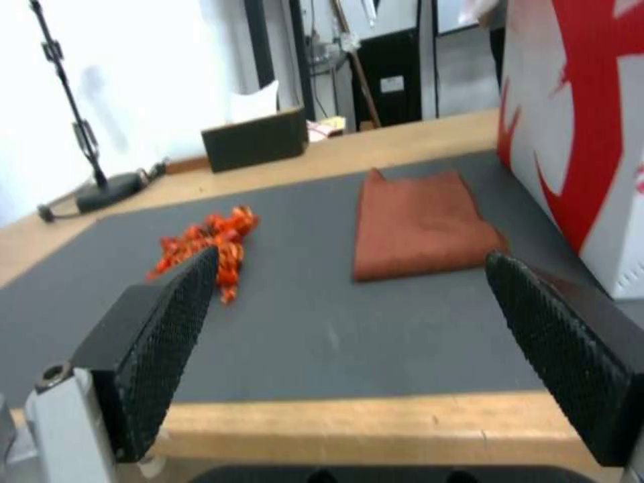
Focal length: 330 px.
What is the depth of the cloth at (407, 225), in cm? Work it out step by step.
Physical span: about 14.2 cm
Opposite edges: (357, 225), (490, 225)
Span in pixels = 490 - 357 = 133 px
Distance from the camera = focal length * physical span / span in pixels = 330 * 14.2 / 133 = 35.2 cm
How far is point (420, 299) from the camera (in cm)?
29.9
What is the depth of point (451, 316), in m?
0.28
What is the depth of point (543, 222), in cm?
35.3
